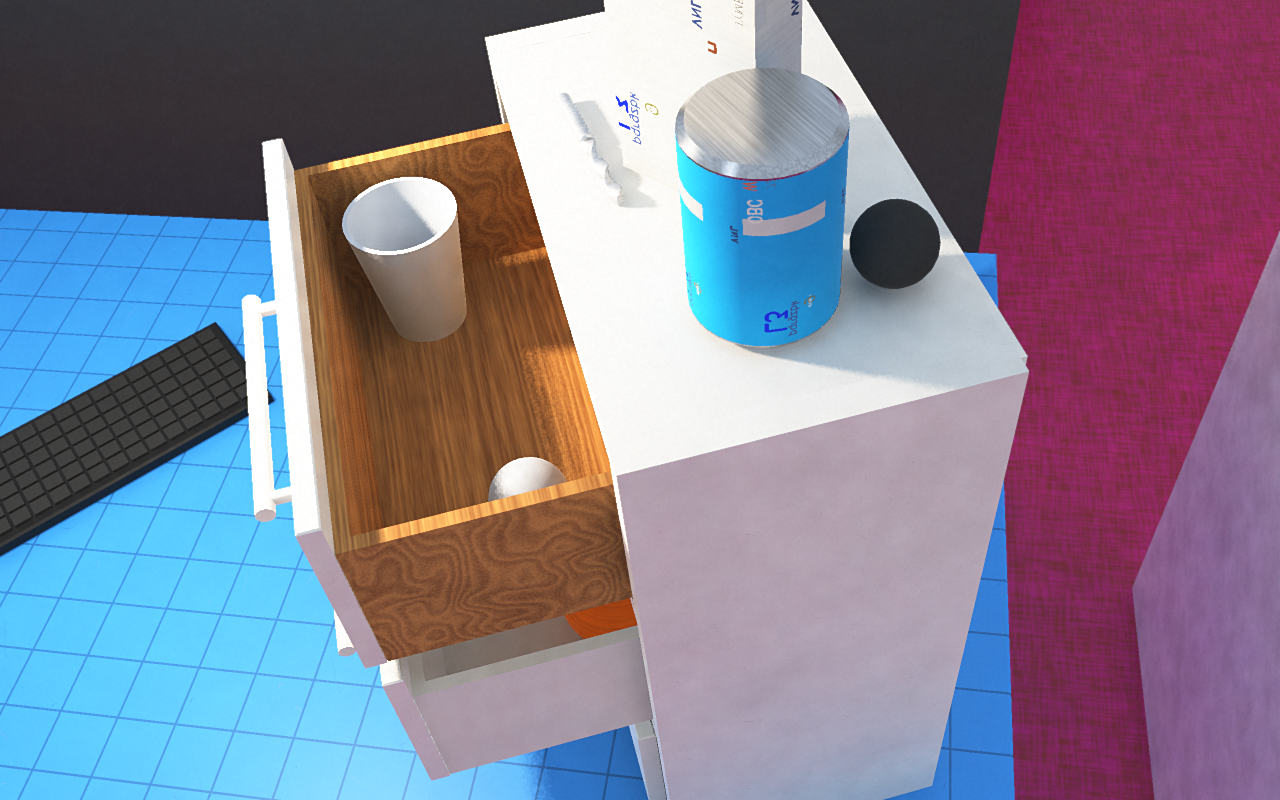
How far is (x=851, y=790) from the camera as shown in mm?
894

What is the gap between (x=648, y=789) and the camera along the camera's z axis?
0.872 m

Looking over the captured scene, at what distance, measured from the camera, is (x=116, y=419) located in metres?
1.207

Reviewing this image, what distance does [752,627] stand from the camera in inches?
26.85

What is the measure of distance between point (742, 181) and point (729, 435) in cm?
11.6

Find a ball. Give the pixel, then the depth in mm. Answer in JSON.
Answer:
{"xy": [894, 243], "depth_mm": 578}

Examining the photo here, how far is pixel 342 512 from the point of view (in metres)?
0.606

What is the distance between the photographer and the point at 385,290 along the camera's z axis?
776mm

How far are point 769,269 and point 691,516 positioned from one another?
12.3cm

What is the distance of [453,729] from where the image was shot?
2.442 ft

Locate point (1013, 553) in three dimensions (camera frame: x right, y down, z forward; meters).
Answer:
(0.527, 0.217, 1.765)

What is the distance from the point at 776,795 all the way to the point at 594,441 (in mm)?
300

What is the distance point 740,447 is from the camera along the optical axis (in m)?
0.558

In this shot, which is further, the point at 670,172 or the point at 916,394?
the point at 670,172

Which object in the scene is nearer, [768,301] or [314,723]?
[768,301]

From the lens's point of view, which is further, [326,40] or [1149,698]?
[1149,698]

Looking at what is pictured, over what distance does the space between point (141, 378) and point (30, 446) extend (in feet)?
0.390

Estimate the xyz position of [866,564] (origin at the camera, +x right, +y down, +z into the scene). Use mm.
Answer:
(120, 87, 662)
